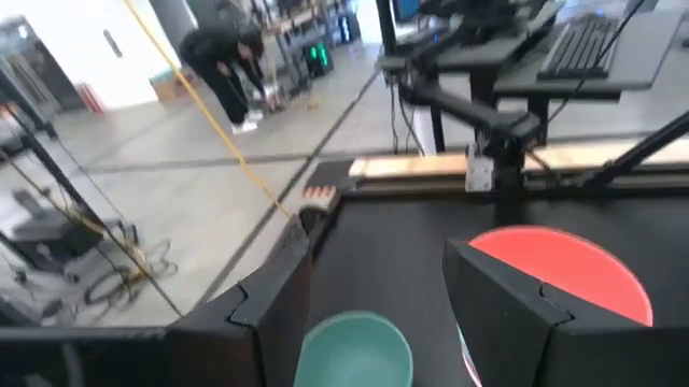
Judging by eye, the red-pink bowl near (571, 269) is 333 millimetres from the camera.
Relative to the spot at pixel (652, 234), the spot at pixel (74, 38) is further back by 4358 millimetres.
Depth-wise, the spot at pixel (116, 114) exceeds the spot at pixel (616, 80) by 4782 millimetres.
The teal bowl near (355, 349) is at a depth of 465 millimetres.
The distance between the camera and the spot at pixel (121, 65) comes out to 5239 millimetres.
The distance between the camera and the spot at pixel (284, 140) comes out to 3644 millimetres.
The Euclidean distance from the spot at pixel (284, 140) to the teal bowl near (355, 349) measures 3345 millimetres.
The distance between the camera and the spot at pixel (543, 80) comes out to 928 millimetres.
